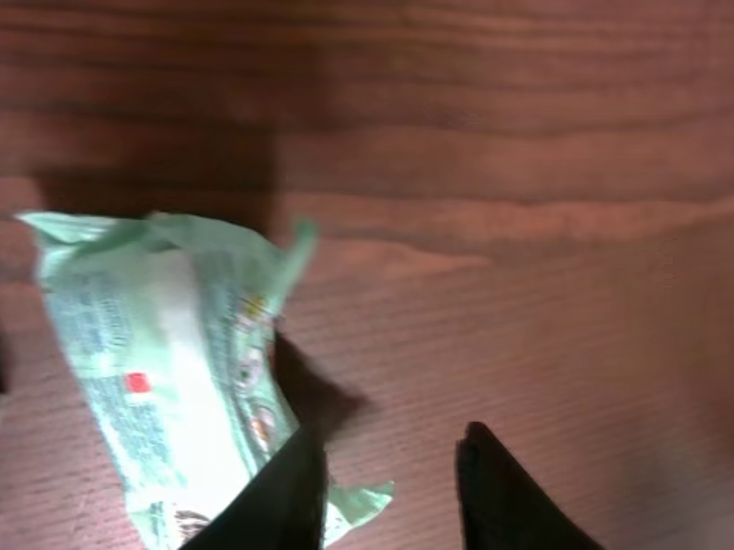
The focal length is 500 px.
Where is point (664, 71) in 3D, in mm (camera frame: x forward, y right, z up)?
(196, 122, 83)

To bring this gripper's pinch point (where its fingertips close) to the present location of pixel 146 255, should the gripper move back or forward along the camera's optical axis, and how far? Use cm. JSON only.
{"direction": "forward", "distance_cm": 2.6}

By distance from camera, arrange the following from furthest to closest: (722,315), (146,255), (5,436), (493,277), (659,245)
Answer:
(722,315) > (659,245) > (493,277) > (5,436) > (146,255)

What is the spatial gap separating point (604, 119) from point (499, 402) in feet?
0.397

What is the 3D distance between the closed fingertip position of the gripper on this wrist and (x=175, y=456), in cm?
7.2

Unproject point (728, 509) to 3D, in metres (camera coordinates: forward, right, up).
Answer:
(0.270, 0.206, -0.133)

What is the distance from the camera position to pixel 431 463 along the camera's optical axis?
197 mm

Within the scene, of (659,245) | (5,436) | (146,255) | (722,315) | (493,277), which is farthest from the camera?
(722,315)

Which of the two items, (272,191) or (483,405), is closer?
(272,191)

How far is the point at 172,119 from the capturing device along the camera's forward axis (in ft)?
0.472

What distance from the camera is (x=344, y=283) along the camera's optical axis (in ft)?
0.557

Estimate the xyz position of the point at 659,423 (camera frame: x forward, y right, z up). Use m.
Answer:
(0.237, 0.144, -0.074)

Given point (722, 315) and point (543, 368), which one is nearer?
point (543, 368)

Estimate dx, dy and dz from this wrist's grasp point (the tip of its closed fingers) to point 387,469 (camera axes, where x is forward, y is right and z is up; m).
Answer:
(0.095, 0.005, -0.041)

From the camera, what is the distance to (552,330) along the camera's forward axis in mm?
203

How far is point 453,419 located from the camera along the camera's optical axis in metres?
0.196

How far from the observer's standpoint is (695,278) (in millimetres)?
225

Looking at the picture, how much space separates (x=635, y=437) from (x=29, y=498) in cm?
24.5

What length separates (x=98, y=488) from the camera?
0.517ft

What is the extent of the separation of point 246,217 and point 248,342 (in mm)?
41

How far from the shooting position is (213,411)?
13.3 centimetres

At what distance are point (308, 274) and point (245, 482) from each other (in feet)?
0.214

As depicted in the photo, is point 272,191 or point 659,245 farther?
point 659,245

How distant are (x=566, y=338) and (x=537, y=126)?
0.089 m

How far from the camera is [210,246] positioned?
0.128 metres

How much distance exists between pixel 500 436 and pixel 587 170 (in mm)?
114

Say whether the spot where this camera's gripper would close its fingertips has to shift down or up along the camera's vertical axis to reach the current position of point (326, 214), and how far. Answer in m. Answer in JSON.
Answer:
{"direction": "up", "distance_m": 0.054}
